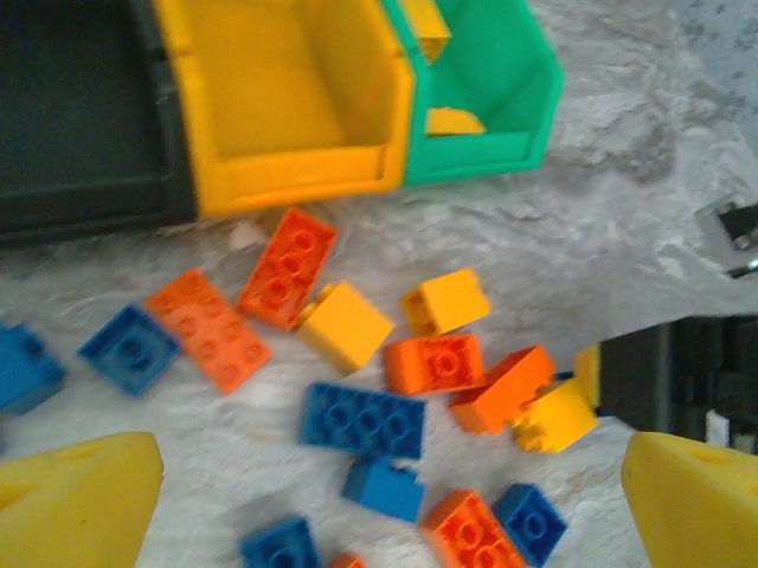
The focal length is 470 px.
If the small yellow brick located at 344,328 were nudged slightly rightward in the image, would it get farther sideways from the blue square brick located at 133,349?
Yes
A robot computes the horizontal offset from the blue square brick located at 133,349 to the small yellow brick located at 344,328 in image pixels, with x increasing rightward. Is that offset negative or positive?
Positive
